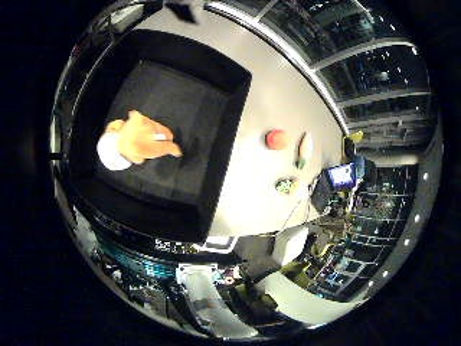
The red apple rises 6.6 cm from the work surface.
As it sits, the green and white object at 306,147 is 5.6 cm tall.
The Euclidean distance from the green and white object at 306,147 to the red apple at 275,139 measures 22.2 cm.
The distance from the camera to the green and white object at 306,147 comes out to 48.5 cm.
